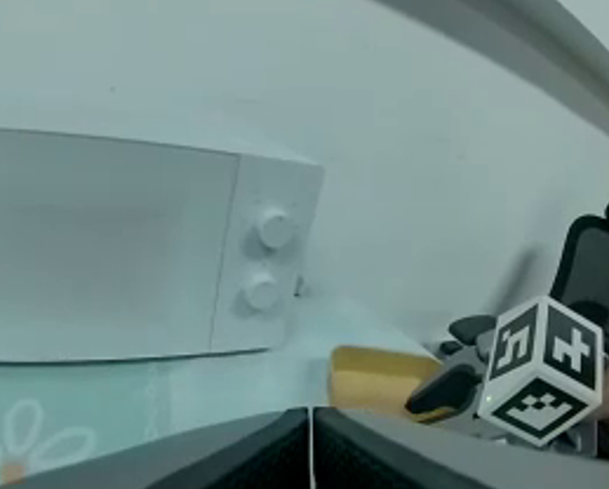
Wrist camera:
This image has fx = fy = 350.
(1) So how far away from us is pixel [353, 135] in this picture in inches?
Solution: 29.6 inches.
(2) Which is the far one, pixel [36, 88] or pixel [88, 233]?
Solution: Pixel [36, 88].
(3) Work out how far pixel [15, 377] is from the camera's viewpoint. (Unit: inches)
Solution: 11.8 inches.
(4) Find the depth of pixel [15, 419]. (Unit: inches)
Solution: 10.2 inches.
(5) Say the depth of pixel [273, 165]. (Unit: inches)
Solution: 13.5 inches.
(6) Are the camera and pixel [5, 233] separated by more than 5 inches?
Solution: Yep.
